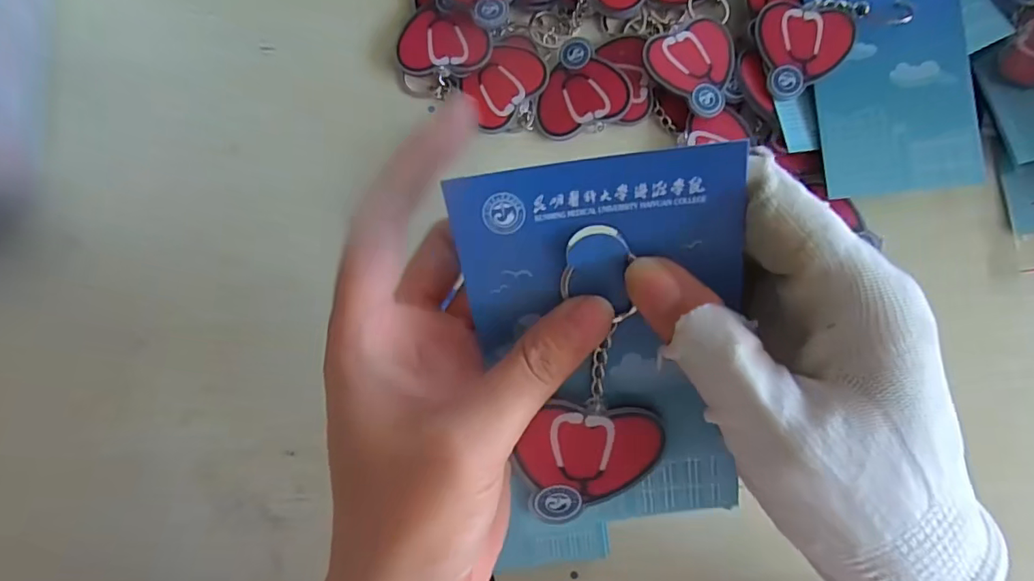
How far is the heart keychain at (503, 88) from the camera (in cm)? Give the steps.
Opposite edges: (542, 60), (478, 125)
Physical size ≈ 5.0 cm
Size in pixels = √((542 − 478)² + (125 − 60)²) = 91 px
Focal length ≈ 540 px
Depth = focal length × physical size / size in pixels = 540 × 5.0 / 91 = 29.7 cm
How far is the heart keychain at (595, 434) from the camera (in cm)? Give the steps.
Opposite edges: (574, 234), (618, 494)
Physical size ≈ 8.5 cm
Size in pixels = √((618 − 574)² + (494 − 234)²) = 264 px
Depth = focal length × physical size / size in pixels = 540 × 8.5 / 264 = 17.4 cm
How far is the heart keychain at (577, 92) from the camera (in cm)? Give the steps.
Opposite edges: (537, 98), (631, 98)
Physical size ≈ 5.2 cm
Size in pixels = 631 − 537 = 94 px
Depth = focal length × physical size / size in pixels = 540 × 5.2 / 94 = 29.9 cm
